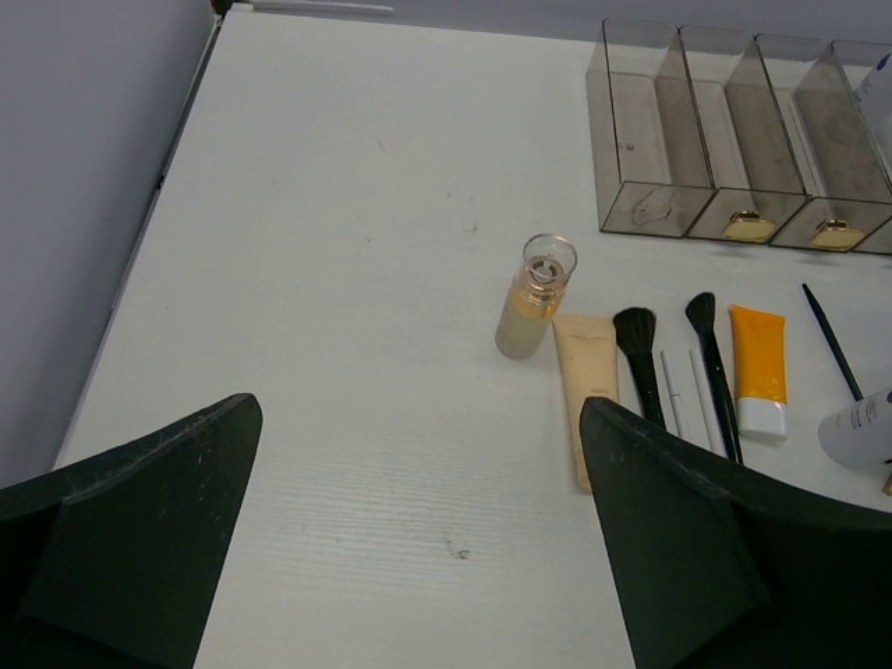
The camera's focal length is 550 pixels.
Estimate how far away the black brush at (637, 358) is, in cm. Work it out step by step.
True size ≈ 8.3 cm
Opposite edges: (633, 307), (642, 408)
Apparent size = √((642 - 633)² + (408 - 307)²) = 101 px
Depth = focal length × true size / apparent size = 550 × 8.3 / 101 = 45.2 cm
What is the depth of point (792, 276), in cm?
48.2
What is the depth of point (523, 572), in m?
0.364
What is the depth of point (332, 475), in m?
0.387
